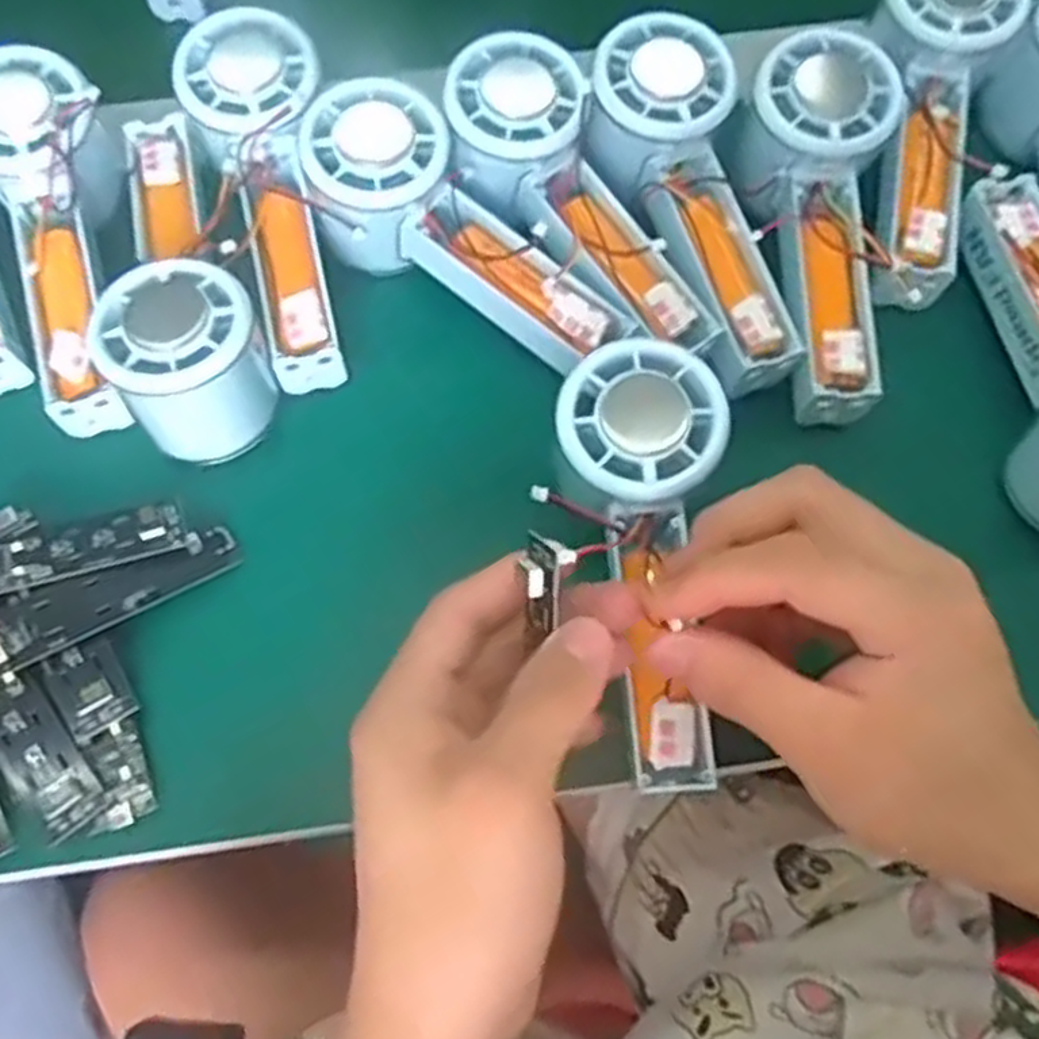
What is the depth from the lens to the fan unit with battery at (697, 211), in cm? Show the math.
Opposite edges: (639, 14), (730, 397)
Real size across the line of sight ≈ 15.9 cm
Size in pixels = √((730 - 639)² + (397 - 14)²) = 394 px
Focal length ≈ 960 px
Depth = focal length · real size / size in pixels = 960 · 15.9 / 394 = 38.7 cm
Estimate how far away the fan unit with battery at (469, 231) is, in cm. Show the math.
Opposite edges: (318, 95), (569, 372)
Real size across the line of sight ≈ 15.1 cm
Size in pixels = √((569 - 318)² + (372 - 95)²) = 374 px
Depth = focal length · real size / size in pixels = 960 · 15.1 / 374 = 38.8 cm
